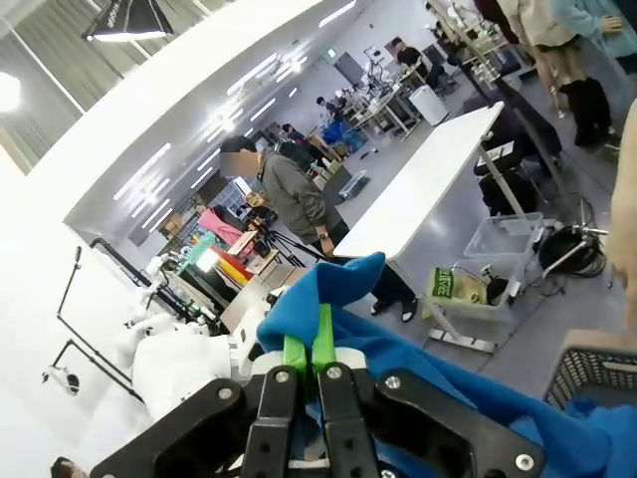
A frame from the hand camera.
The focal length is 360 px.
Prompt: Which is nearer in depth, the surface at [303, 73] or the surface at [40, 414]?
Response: That would be the surface at [40, 414].

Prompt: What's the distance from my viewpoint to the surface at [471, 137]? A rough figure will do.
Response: Around 1.7m.

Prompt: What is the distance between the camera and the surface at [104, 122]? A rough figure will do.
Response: Looks like 3.1m.

